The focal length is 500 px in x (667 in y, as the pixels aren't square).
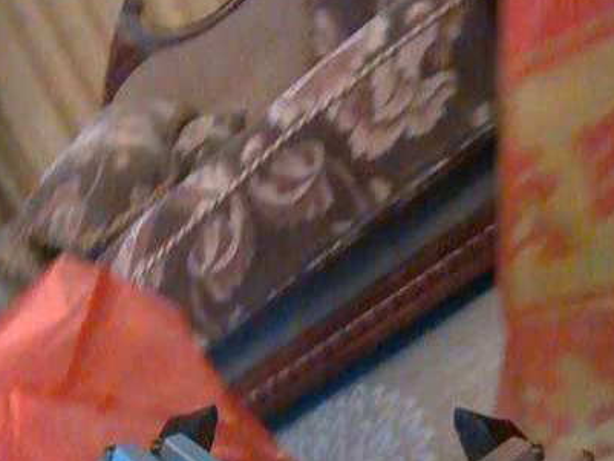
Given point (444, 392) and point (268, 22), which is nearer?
point (444, 392)

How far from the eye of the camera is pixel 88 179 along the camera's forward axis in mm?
1056

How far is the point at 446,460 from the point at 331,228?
334mm

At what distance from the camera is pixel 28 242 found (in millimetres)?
1053

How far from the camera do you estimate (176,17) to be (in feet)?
7.479

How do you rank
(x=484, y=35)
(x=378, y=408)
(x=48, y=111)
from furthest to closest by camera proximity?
(x=48, y=111) → (x=378, y=408) → (x=484, y=35)

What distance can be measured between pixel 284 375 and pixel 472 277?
401 mm

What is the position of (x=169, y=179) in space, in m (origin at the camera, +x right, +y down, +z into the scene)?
(-0.321, -0.088, 1.167)

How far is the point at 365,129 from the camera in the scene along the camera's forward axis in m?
0.825

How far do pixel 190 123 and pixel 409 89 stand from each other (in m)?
0.949

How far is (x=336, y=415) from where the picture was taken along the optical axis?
40.64 inches

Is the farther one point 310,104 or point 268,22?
point 268,22

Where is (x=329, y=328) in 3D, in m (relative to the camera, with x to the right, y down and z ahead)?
(0.047, 0.148, 0.993)

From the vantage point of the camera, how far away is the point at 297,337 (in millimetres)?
1005

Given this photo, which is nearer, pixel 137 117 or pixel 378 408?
pixel 378 408

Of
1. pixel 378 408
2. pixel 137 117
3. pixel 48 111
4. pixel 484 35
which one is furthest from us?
pixel 48 111

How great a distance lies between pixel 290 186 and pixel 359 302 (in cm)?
24.6

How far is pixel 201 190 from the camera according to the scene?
904 millimetres

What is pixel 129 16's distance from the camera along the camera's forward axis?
69.68 inches

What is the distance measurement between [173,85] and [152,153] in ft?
2.042

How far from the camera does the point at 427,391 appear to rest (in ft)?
2.985

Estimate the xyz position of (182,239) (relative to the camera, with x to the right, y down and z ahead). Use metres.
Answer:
(-0.222, 0.013, 0.894)

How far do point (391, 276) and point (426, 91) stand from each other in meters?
0.285
